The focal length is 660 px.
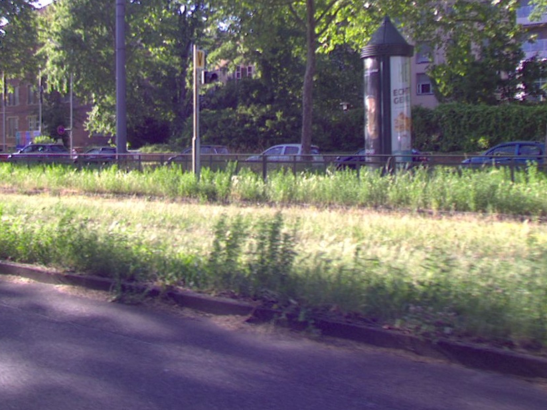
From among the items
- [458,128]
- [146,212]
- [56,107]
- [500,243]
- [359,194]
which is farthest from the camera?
[56,107]

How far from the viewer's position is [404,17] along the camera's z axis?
30993 millimetres

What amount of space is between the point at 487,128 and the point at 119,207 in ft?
99.2

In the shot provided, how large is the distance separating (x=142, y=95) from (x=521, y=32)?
119 ft

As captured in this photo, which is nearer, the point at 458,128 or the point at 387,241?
the point at 387,241

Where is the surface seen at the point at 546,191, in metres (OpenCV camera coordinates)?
(4.29, -0.25, 11.27)

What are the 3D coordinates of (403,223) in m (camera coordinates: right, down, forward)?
(1.93, 0.24, 10.45)

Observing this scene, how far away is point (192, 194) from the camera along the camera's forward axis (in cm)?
1406

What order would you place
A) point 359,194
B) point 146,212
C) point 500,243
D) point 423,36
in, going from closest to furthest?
point 500,243
point 146,212
point 359,194
point 423,36

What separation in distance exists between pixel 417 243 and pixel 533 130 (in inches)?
1251

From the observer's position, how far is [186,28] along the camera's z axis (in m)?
53.8

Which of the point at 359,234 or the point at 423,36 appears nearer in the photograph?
the point at 359,234

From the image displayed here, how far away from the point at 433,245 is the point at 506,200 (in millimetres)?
3727

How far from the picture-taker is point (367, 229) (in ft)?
29.0

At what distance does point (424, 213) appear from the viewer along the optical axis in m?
11.5

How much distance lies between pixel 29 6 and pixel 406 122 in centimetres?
2515

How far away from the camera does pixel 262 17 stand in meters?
29.2

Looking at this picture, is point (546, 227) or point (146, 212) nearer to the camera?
point (546, 227)

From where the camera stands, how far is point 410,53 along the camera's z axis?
21.4 meters

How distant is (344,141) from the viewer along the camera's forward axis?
1683 inches

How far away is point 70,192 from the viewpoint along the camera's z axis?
15804 mm

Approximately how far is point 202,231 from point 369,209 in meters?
3.69

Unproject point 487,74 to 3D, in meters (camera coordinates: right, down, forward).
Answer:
(13.77, -8.34, 44.69)
